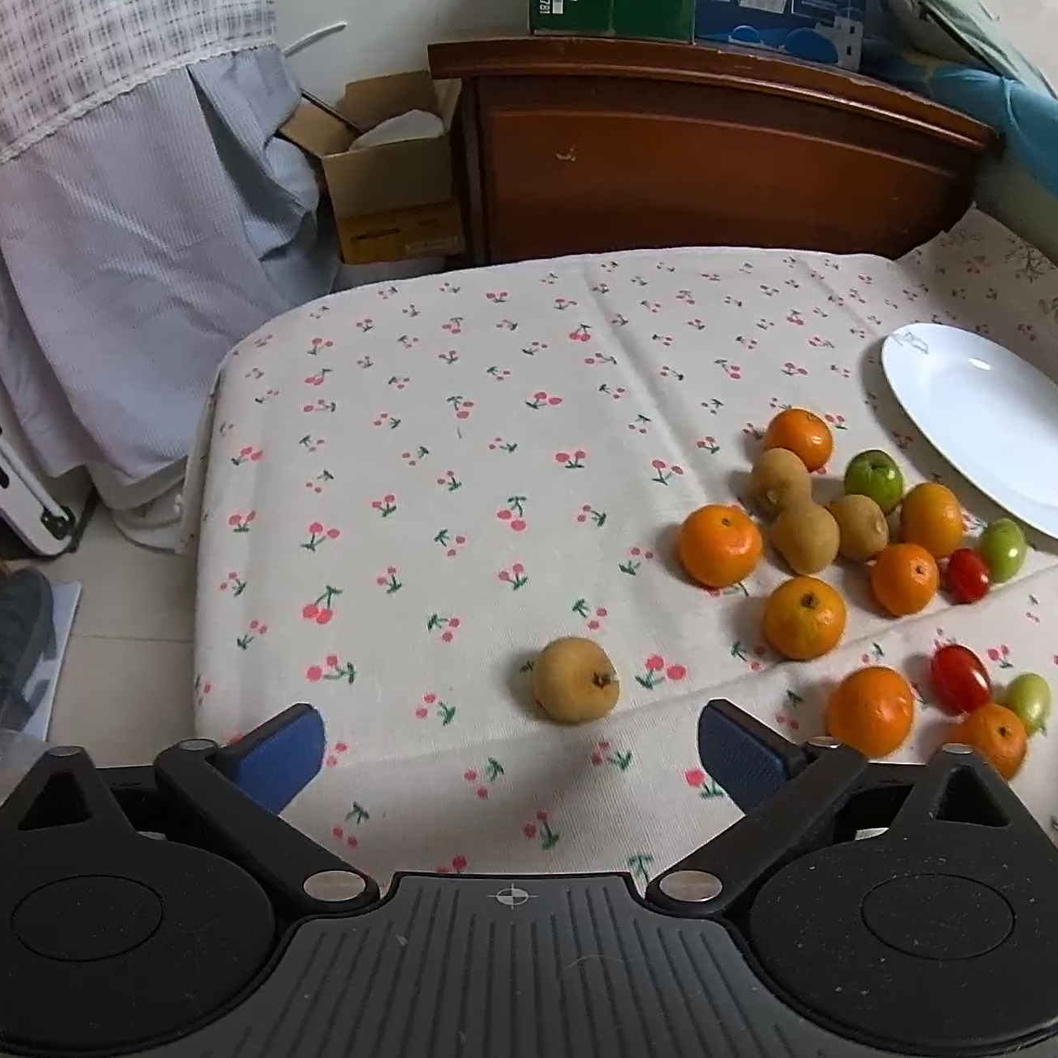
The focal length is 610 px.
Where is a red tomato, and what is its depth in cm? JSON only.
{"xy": [962, 684], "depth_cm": 18.2}
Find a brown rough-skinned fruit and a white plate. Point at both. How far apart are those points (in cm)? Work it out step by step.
Brown rough-skinned fruit: pixel (574, 677), depth ≈ 18.7 cm
White plate: pixel (1007, 427), depth ≈ 28.9 cm
Offset across the image ≈ 32.3 cm
Depth offset = 28.9 − 18.7 = 10.2 cm
Distance = √(offset across the image² + depth offset²) = √(32.3² + 10.2²) = 33.9 cm
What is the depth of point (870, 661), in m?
0.20
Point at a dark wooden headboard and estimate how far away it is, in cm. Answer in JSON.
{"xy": [601, 145], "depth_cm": 37.5}
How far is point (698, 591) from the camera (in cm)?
22.8
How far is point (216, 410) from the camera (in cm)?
32.0
